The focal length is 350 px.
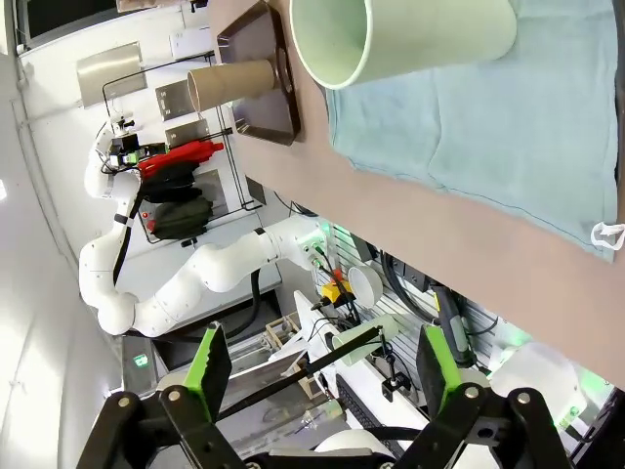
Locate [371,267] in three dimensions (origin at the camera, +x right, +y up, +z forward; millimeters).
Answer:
(141, -63, 901)

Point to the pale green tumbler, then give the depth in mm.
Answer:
(400, 39), 163 mm

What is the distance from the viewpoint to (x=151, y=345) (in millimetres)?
4233

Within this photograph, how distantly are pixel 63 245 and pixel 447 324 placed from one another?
13.538ft

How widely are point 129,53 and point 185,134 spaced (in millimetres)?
1170

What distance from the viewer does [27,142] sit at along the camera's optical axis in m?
2.792

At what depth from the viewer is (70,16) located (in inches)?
100.26

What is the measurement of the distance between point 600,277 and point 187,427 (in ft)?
1.017

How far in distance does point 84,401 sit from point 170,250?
2.142 metres

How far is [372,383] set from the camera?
102.2 cm

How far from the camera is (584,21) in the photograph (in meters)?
0.157

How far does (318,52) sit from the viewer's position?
21.6cm

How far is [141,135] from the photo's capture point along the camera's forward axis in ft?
11.427

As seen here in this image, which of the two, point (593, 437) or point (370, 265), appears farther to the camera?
point (370, 265)

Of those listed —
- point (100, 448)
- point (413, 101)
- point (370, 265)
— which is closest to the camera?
point (100, 448)

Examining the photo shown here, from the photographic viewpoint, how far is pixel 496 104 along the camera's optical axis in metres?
0.261

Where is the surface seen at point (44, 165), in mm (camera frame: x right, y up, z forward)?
(-3016, 853, 3050)

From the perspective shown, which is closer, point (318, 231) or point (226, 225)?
point (318, 231)
